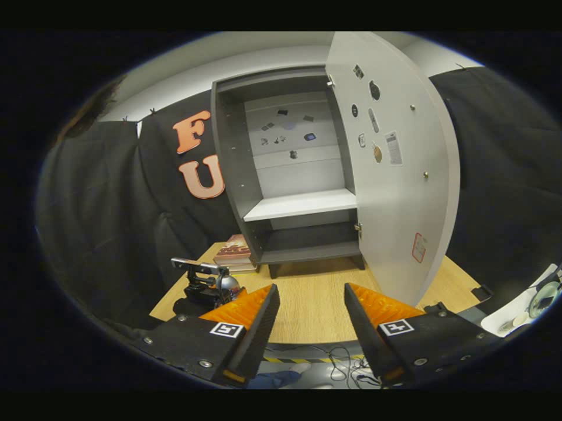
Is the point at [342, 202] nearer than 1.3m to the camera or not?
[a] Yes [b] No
[a]
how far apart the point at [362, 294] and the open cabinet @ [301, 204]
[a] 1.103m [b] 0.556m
[b]
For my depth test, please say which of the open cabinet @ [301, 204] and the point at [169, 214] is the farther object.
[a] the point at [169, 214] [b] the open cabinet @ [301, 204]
[a]
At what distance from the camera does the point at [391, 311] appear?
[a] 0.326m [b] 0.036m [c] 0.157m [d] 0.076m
[d]
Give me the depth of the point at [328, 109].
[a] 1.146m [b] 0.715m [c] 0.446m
[b]
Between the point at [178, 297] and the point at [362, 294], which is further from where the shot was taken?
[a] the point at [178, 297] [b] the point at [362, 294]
[a]
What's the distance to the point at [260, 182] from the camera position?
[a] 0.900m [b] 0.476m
[a]
